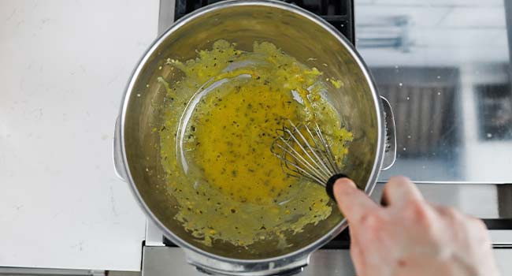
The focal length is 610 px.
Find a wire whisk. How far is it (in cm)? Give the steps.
Position in the image: (306, 154)
Opposite edges: (280, 128), (335, 180)
Size in the image = sqrt((335 - 280)**2 + (180 - 128)**2) = 76 px
True size ~ 8.5 cm
Depth = focal length * true size / size in the image = 610 * 8.5 / 76 = 68.2 cm
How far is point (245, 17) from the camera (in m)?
0.644
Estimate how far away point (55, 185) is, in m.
0.729
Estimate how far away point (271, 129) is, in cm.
70.7
